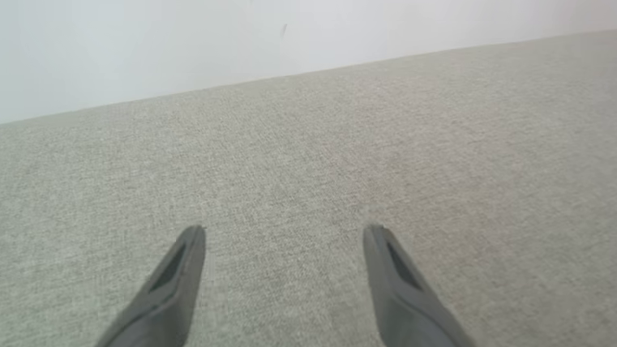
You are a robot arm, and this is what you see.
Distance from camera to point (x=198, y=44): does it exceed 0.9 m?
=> no
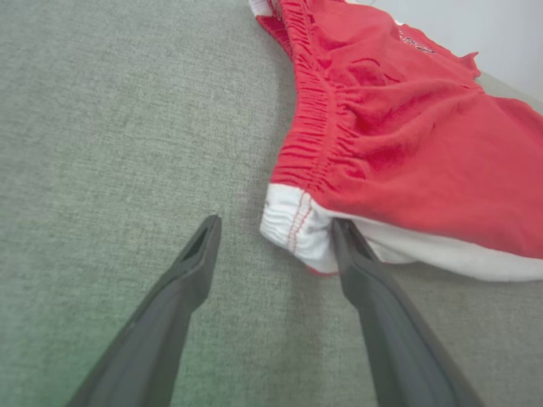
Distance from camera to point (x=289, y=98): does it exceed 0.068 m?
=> yes
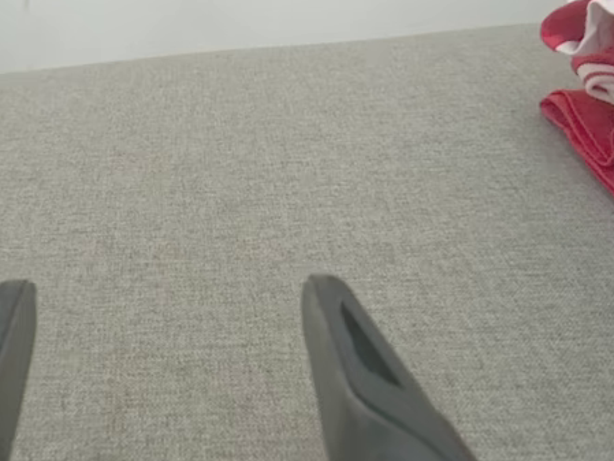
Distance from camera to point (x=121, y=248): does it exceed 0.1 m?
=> yes
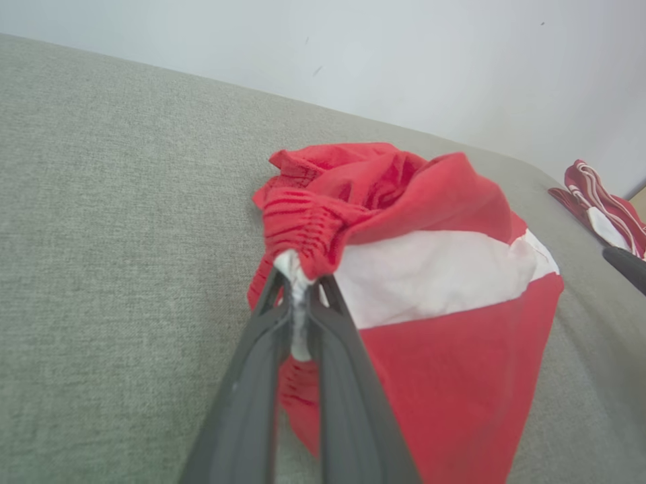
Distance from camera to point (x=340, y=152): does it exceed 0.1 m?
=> yes
